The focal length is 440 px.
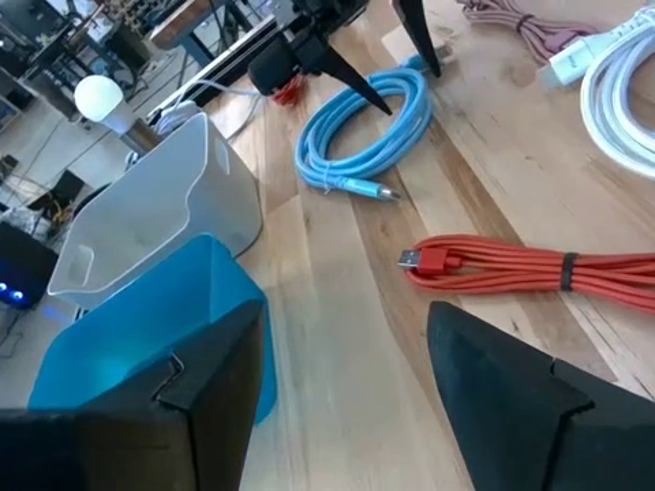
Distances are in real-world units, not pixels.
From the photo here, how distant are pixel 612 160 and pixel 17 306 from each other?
381.4 centimetres

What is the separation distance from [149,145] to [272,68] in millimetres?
338

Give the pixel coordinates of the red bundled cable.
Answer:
(572, 268)

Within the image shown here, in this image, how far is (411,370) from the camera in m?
0.241

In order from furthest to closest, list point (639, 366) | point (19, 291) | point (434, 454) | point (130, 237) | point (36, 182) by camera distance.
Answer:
point (36, 182) > point (19, 291) > point (130, 237) > point (434, 454) > point (639, 366)

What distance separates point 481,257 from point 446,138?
12.8cm

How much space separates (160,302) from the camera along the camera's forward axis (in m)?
0.354

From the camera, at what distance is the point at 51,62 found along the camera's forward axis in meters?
4.647

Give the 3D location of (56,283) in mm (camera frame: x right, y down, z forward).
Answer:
(-257, 36, 409)

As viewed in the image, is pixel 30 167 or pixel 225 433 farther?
pixel 30 167

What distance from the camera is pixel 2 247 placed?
310.3 cm

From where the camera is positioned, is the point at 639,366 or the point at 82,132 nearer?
the point at 639,366

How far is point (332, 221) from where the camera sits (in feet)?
1.171

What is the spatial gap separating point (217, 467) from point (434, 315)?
0.058 meters

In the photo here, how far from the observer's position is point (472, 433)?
0.085 m

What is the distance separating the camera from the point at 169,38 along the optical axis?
65.09 inches

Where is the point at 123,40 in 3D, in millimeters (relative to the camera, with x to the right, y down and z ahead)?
(-2376, -2389, 5050)

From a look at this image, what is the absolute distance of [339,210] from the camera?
14.20 inches
